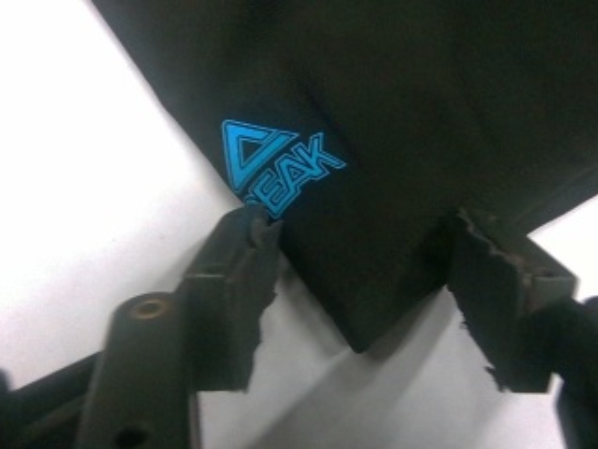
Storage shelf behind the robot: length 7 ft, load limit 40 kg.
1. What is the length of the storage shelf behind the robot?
7 ft
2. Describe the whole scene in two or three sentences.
A black piece of fabric lies on a plain white surface, with one corner pointing toward the bottom of the photo. A blue logo with a triangular emblem and lettering is printed near its left edge. Two dark gripper jaws with rough, worn-looking edges reach in from the bottom left and right, on either side of the corner.
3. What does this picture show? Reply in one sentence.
A robot gripper's two dark jaws are on either side of the corner of a black piece of fabric with a blue logo, lying on a white surface.
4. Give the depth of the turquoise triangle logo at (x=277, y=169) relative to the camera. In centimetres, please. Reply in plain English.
9.8 cm.
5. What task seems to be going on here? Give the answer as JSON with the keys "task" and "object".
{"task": "gripping or handling a corner of fabric", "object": "black fabric with a blue logo"}
